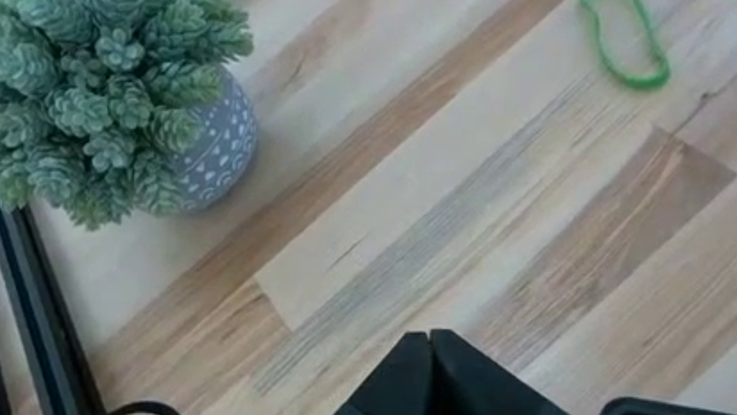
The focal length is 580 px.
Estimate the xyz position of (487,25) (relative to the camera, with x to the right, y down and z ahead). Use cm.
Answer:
(6.6, -9.9, 32.6)

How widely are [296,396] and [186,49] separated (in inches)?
6.56

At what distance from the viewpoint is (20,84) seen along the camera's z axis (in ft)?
0.766

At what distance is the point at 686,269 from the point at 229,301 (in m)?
0.212

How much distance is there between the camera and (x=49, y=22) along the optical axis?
0.780 ft

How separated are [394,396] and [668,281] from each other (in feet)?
0.598

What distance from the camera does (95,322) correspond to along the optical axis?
331mm

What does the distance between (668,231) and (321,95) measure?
20.7 cm

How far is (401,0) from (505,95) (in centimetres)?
11.0

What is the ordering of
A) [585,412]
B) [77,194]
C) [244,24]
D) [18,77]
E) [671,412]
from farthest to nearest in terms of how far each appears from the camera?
1. [244,24]
2. [77,194]
3. [18,77]
4. [585,412]
5. [671,412]

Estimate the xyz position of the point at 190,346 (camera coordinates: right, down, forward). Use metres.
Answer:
(-0.091, 0.071, 0.295)

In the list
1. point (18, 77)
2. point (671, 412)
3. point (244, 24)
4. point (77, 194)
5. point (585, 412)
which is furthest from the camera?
point (244, 24)

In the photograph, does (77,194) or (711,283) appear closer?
(711,283)

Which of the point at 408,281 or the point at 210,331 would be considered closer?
the point at 408,281

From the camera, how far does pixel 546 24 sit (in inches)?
12.21

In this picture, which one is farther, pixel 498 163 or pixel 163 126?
pixel 498 163

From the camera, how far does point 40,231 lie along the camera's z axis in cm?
39.3

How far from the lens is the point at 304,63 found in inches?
14.66

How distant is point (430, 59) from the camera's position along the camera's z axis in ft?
1.084

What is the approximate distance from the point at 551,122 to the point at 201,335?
8.02 inches

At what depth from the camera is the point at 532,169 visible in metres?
0.268

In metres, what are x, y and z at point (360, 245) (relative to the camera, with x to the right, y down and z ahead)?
(-0.004, 0.019, 0.285)

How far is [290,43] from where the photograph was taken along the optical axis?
389mm
